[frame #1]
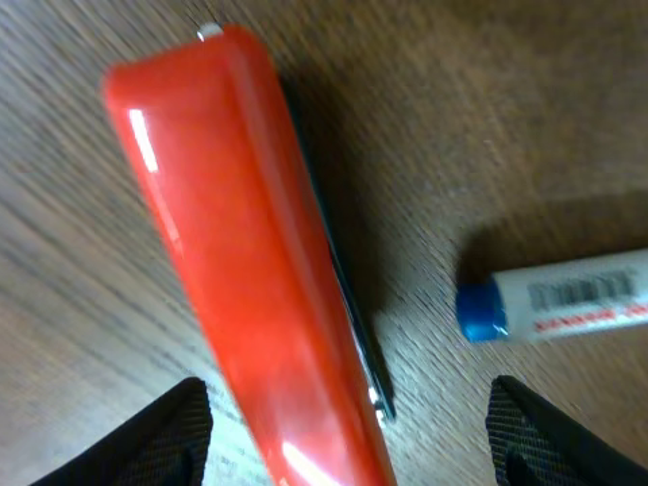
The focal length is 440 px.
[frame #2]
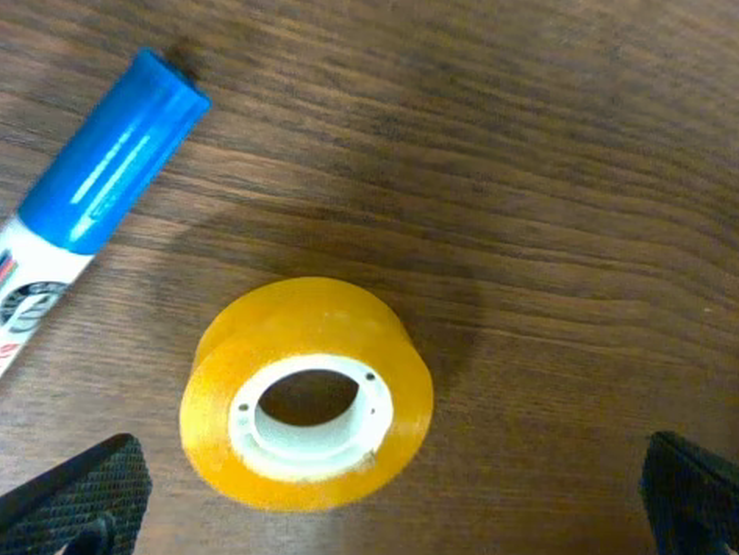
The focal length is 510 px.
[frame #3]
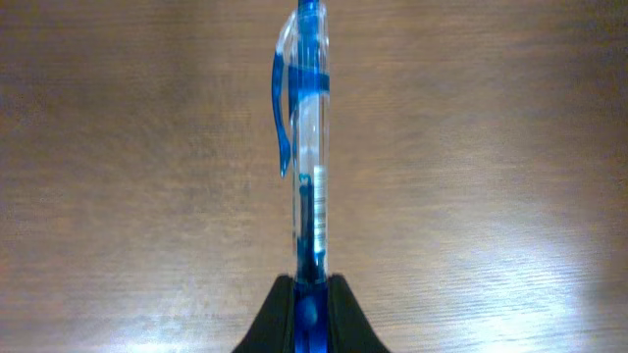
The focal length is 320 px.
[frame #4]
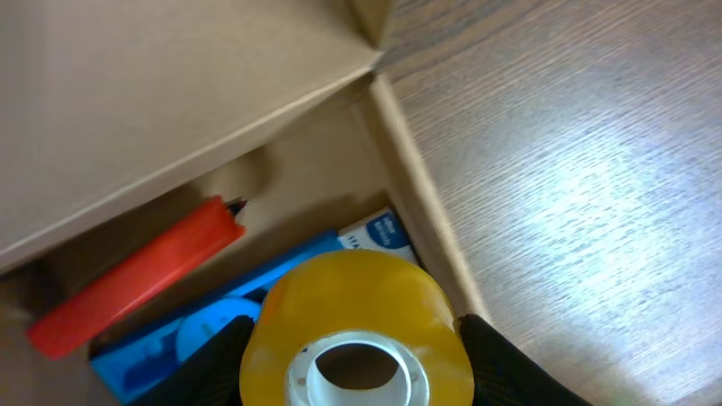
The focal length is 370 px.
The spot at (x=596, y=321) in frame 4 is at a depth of 23 cm.
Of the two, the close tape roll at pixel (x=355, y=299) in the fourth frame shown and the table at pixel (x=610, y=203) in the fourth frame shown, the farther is the table.
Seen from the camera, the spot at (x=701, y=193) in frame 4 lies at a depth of 22 cm.
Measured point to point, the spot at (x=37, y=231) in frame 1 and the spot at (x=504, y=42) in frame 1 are 11 cm apart.
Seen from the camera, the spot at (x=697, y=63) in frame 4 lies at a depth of 20 cm.
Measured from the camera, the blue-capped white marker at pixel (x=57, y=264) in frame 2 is 10 cm away.
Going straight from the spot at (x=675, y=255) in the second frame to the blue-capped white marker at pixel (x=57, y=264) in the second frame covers 15 cm.
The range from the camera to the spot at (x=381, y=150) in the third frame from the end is 11 cm.
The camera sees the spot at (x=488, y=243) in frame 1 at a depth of 10 cm.
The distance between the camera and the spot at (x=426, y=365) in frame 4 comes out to 7 cm.
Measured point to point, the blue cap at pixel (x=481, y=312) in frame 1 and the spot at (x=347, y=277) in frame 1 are 3 cm apart.
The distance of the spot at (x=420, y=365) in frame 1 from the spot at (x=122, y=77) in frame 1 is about 9 cm.
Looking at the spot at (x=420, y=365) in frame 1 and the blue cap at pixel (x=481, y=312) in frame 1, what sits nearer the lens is the blue cap at pixel (x=481, y=312) in frame 1.
